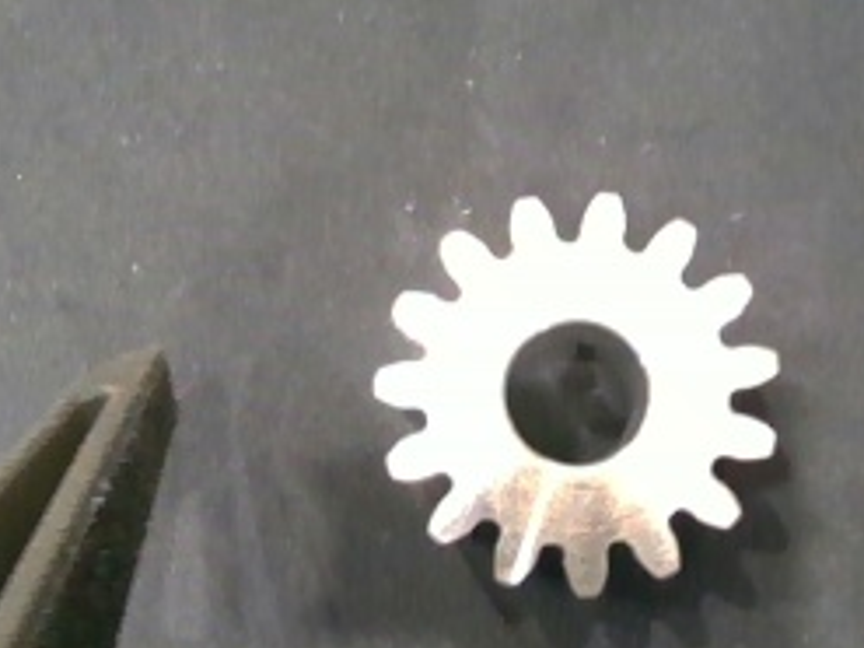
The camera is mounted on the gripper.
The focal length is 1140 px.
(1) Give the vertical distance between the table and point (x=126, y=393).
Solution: 2.9 cm
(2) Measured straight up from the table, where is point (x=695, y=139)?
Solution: 0.0 cm
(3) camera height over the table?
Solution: 14.3 cm
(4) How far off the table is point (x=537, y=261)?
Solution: 2.5 cm
